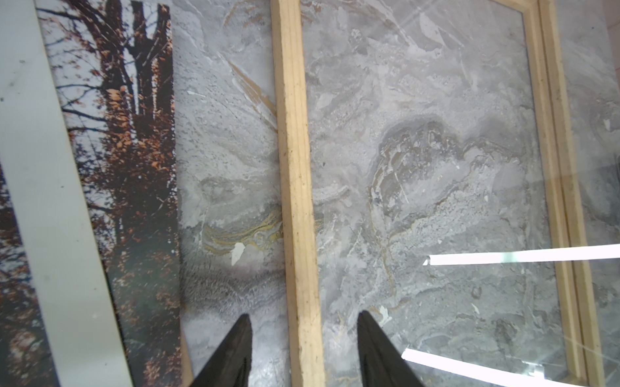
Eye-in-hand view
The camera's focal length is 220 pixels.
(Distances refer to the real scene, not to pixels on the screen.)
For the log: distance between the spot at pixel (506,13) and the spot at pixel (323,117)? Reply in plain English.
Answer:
Around 28.2 cm, point to point.
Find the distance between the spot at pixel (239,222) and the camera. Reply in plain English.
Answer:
13.5 cm.
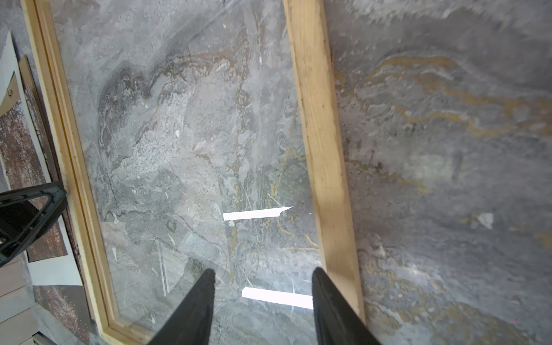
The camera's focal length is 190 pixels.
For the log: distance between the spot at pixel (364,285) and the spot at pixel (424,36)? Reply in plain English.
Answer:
Around 12.3 cm, point to point.
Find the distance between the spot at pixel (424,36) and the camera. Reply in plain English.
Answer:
8.6 cm.
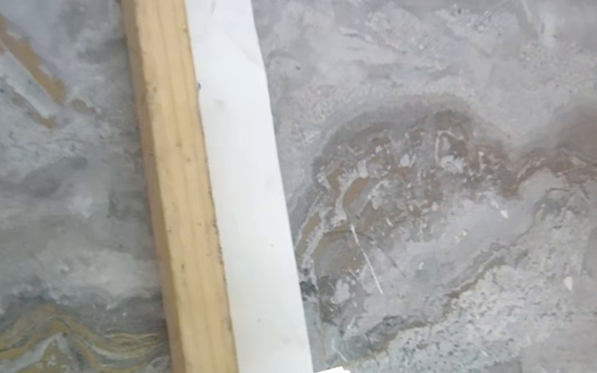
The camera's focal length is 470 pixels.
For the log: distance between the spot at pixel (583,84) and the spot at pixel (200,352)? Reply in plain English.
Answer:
Around 22.1 cm, point to point.
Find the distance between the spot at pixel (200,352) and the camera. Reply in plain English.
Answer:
12.1 cm.
